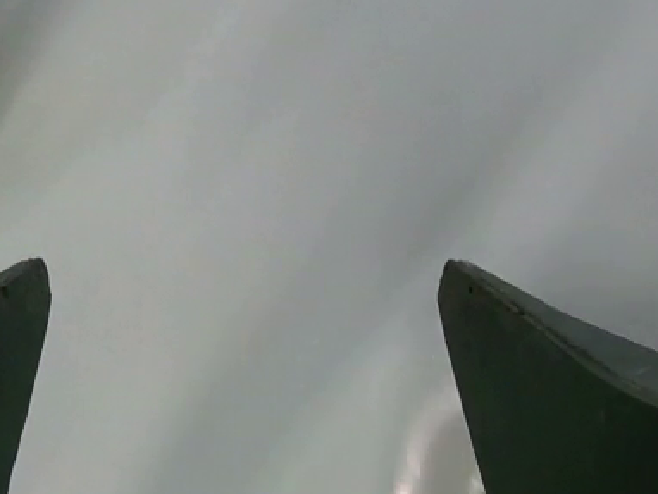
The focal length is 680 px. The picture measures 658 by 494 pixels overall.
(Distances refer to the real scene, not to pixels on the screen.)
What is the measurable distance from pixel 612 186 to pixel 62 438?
38.7cm

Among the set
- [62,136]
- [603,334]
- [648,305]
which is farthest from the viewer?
[62,136]

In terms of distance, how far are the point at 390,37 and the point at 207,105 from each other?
12.6 centimetres

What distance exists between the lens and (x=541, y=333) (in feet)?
0.34

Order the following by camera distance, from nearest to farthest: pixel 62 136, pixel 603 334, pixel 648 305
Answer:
pixel 603 334 < pixel 648 305 < pixel 62 136

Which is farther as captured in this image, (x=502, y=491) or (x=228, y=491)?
(x=228, y=491)

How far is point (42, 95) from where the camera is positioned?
0.46 metres

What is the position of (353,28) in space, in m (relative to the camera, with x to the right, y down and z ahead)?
(0.016, -0.139, 0.424)

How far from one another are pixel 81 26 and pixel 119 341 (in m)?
0.22

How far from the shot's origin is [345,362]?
1.404 ft

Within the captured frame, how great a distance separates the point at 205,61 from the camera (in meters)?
0.44

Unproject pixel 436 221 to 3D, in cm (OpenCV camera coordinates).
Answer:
(6.4, -1.6, 41.9)

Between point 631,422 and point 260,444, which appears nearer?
point 631,422

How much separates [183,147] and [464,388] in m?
0.34

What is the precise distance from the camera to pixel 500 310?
120mm

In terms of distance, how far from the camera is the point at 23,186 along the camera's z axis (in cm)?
45.9

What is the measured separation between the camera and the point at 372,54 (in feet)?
1.39

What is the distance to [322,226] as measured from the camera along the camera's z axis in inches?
16.88

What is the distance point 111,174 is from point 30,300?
0.34 m

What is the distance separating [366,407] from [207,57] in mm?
247

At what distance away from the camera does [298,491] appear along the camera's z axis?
1.423 feet

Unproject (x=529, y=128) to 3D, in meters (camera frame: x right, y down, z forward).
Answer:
(0.118, -0.071, 0.410)
